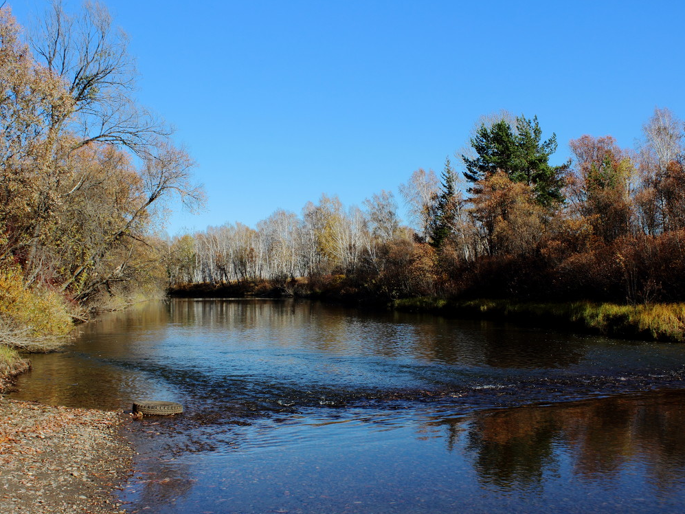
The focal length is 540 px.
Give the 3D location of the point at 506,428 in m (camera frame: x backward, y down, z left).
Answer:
(-12.32, 3.93, -3.75)

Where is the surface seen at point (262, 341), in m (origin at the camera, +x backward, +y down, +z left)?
(-29.52, 4.63, 4.38)

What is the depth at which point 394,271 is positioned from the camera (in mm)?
60238

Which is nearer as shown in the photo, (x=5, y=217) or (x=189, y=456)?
(x=189, y=456)

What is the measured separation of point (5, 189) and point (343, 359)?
45.7 ft

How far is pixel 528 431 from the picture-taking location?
39.4 feet

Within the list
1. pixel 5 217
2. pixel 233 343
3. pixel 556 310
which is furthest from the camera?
pixel 556 310

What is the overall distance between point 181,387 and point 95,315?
31.1m

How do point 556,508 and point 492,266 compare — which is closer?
point 556,508

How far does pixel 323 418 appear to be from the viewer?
13.7 metres

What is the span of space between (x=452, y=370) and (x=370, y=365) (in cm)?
328

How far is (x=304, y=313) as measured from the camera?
53.9 m

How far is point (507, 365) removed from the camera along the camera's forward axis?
67.7 feet

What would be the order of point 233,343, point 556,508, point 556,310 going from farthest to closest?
point 556,310 → point 233,343 → point 556,508

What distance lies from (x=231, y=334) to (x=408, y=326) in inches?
479

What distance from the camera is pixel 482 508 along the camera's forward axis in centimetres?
788

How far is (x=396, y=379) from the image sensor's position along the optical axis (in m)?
18.4

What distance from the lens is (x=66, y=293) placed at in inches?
1210

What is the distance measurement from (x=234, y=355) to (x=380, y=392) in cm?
975

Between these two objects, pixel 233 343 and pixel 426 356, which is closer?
pixel 426 356

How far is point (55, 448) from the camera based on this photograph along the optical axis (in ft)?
31.9

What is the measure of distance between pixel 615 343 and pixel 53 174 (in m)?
26.1

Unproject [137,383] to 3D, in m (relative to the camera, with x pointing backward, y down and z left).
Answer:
(-17.67, 4.14, 6.67)
